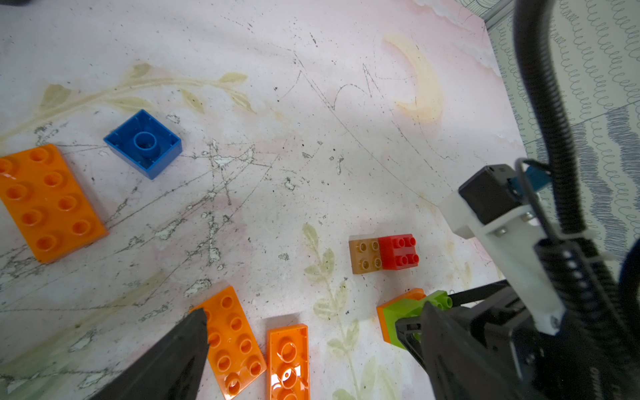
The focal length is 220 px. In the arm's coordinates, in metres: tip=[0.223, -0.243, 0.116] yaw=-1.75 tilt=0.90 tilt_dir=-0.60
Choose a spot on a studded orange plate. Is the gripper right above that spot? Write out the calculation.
Studded orange plate: at (67, 215)
Going straight down, the gripper lands at: (257, 300)
Offset right in the image ~ -0.122 m
Offset up in the image ~ 0.050 m
Image right, in the arm's axes = (cos(yaw), sin(yaw)) = (cos(-1.75), sin(-1.75)) = (-0.178, -0.984)
Image up, in the arm's axes = (-sin(yaw), cos(yaw)) = (0.984, -0.178)
Move = offset right * image right + offset up * image up = -0.122 * (-0.178, -0.984) + 0.050 * (0.984, -0.178) = (0.071, 0.111) m
Target = tip + move = (0.223, -0.243) + (0.071, 0.111) = (0.294, -0.132) m
Distance to move = sqrt(0.071**2 + 0.111**2) = 0.132 m
Lined up (within 0.02 m)? 0.132 >= 0.02, so no
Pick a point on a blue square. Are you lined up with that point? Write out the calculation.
Blue square: at (141, 140)
Going straight down, the gripper lands at: (257, 300)
Offset right in the image ~ -0.095 m
Offset up in the image ~ 0.102 m
Image right, in the arm's axes = (cos(yaw), sin(yaw)) = (cos(-1.75), sin(-1.75)) = (-0.178, -0.984)
Image up, in the arm's axes = (-sin(yaw), cos(yaw)) = (0.984, -0.178)
Move = offset right * image right + offset up * image up = -0.095 * (-0.178, -0.984) + 0.102 * (0.984, -0.178) = (0.117, 0.075) m
Target = tip + move = (0.223, -0.243) + (0.117, 0.075) = (0.340, -0.168) m
Distance to move = sqrt(0.117**2 + 0.075**2) = 0.139 m
Lined up (within 0.02 m)? 0.139 >= 0.02, so no
